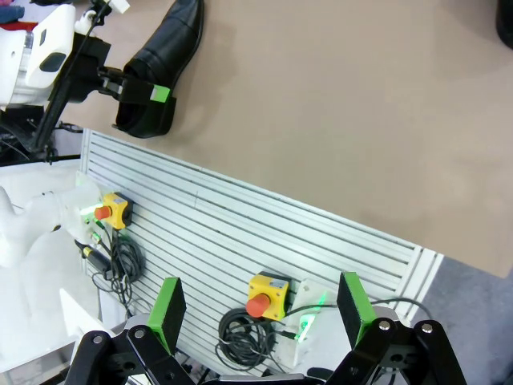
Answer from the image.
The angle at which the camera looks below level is 62°.
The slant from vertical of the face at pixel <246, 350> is 80°.
